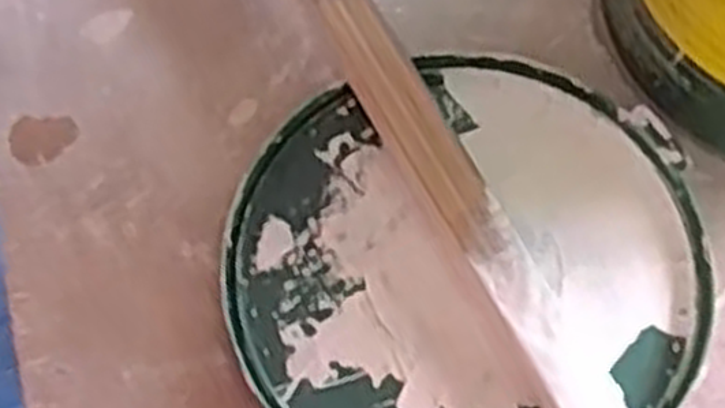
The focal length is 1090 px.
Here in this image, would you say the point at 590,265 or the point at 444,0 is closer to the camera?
the point at 590,265

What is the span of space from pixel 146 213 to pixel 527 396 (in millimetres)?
156

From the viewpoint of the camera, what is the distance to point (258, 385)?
0.376 m

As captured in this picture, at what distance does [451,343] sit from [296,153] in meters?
0.093

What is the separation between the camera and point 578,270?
395mm

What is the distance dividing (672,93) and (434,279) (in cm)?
11.5

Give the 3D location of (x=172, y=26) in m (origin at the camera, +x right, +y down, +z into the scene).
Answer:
(-0.077, -0.072, 0.441)

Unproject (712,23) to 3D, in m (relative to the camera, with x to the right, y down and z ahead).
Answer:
(0.115, -0.059, 0.368)

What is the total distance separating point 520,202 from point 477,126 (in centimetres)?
3.5

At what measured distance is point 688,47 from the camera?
38.7cm

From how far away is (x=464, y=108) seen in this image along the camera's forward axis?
421 millimetres

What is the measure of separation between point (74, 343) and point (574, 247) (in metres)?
0.185

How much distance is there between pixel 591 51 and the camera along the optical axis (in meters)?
0.439

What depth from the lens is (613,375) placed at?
0.380 meters

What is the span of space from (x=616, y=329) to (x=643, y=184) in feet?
0.187

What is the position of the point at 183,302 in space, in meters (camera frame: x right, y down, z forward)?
(-0.066, 0.036, 0.396)

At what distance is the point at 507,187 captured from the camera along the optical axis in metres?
0.409

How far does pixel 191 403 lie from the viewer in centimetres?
38.4

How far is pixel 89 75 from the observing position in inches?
16.99

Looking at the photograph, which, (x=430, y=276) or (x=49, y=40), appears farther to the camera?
(x=49, y=40)

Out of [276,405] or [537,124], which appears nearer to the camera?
[276,405]
